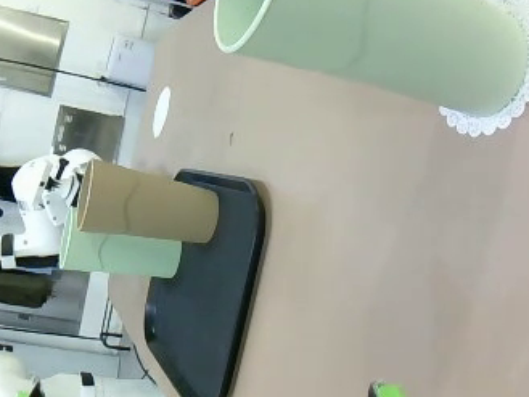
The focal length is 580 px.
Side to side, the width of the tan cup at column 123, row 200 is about 7.2 cm.
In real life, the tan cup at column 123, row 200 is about 16.2 cm long.
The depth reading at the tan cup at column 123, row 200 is 63.9 cm.
